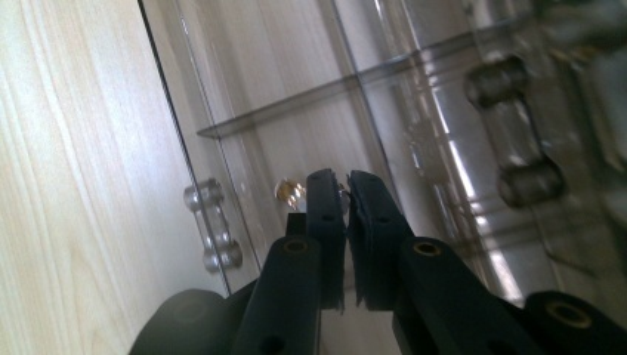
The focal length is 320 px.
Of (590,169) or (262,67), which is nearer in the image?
(590,169)

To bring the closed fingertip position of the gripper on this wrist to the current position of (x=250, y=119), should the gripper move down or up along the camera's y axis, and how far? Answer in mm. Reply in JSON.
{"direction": "up", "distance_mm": 31}

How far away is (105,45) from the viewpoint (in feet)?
0.48

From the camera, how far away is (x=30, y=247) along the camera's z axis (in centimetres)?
15.5

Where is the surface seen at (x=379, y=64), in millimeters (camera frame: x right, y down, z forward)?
(27, -45, 129)

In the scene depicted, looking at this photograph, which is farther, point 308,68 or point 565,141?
point 308,68

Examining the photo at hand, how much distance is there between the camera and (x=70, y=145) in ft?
0.49

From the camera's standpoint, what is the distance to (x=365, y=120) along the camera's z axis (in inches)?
5.14

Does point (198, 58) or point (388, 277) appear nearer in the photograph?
point (388, 277)

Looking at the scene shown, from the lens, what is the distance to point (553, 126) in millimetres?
70

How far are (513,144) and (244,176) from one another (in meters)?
0.10

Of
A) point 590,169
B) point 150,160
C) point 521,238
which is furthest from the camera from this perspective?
point 150,160

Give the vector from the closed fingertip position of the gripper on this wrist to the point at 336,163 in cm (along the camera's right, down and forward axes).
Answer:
(0.1, -1.2, 2.0)

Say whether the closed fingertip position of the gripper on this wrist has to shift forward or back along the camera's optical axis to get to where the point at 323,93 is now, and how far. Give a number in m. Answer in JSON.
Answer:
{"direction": "forward", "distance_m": 0.020}

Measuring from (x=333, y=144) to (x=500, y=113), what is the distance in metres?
0.07

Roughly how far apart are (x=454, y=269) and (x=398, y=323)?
0.77 inches

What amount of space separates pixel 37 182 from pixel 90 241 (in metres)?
0.04

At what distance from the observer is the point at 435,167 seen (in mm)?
127

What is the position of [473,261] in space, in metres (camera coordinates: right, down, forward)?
(0.063, 0.033, 0.126)

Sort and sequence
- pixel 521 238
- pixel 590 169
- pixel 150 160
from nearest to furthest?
pixel 590 169
pixel 521 238
pixel 150 160

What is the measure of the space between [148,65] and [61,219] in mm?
84

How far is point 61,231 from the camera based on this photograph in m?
0.15

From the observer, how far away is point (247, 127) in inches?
5.42

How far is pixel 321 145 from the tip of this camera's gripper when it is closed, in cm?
2.9

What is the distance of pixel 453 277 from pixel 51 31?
19.7 cm

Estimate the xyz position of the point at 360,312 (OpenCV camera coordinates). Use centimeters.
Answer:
(2.0, 5.6, 13.3)

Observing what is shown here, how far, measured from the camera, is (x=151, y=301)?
0.15 meters
